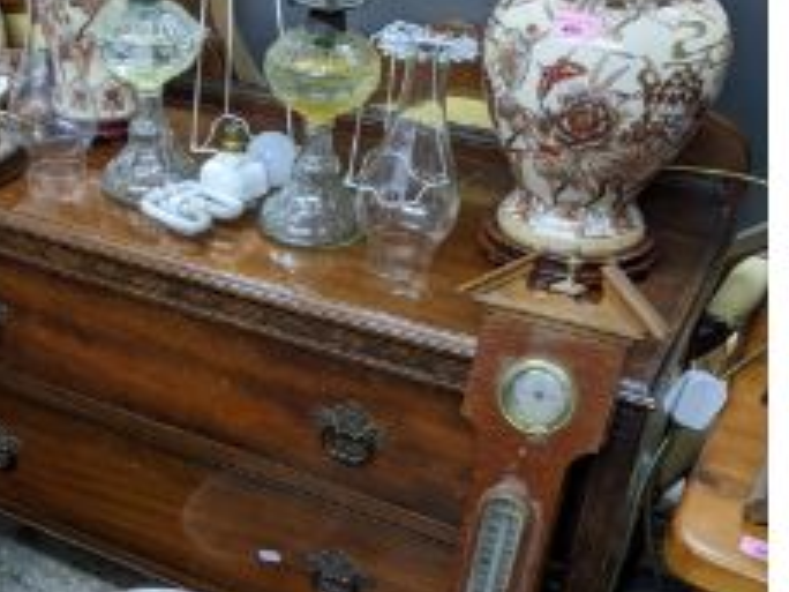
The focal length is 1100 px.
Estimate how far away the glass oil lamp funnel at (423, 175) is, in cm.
115.1
